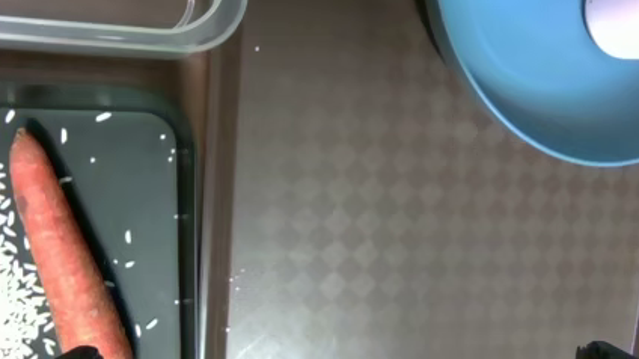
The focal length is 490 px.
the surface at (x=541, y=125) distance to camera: 10.4 inches.
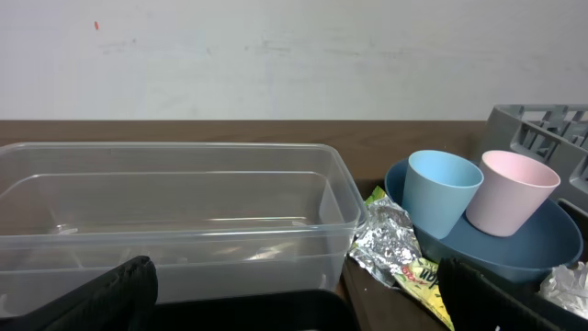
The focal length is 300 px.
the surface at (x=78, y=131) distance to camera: 20.4 inches.
